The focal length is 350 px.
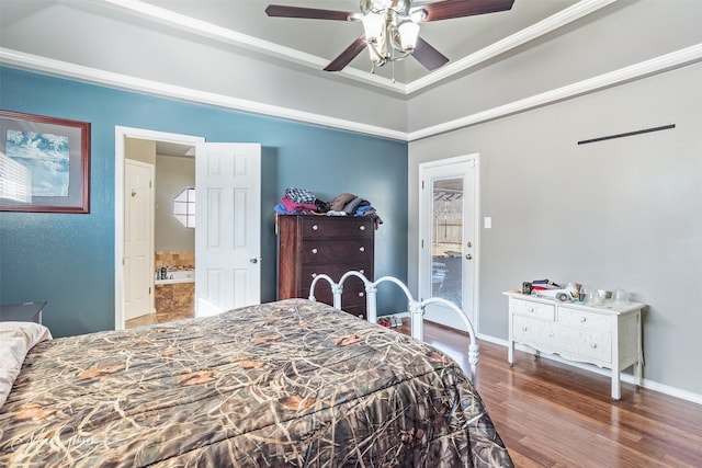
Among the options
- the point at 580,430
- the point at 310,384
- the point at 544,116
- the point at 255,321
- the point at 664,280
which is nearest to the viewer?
the point at 310,384

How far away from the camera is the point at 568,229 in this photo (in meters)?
3.23

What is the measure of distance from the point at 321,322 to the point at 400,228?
328 cm

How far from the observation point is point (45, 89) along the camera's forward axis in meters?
2.78

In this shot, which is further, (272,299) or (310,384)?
(272,299)

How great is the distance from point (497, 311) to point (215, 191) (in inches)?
127

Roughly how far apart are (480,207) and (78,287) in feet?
13.1

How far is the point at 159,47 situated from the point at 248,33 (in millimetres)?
718

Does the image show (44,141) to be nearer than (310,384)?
No

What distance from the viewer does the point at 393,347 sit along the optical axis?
1.37 metres

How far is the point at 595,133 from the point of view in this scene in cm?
304

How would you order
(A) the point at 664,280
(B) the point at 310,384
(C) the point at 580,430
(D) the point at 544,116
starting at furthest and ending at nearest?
1. (D) the point at 544,116
2. (A) the point at 664,280
3. (C) the point at 580,430
4. (B) the point at 310,384

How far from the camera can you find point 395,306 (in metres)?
4.83

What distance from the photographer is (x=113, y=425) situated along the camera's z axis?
0.85 meters

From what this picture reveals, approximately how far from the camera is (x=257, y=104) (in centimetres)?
356

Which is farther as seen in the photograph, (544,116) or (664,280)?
(544,116)

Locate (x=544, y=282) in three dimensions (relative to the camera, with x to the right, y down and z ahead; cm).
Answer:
(182, 45, 327)

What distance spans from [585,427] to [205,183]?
357 centimetres

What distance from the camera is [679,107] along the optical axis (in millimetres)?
2594

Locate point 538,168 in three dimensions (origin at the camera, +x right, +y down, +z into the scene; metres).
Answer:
(1.87, -0.66, 3.46)

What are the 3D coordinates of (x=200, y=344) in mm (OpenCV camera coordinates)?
(-638, 469, 1466)

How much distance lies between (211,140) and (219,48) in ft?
2.89

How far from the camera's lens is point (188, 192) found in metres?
6.16
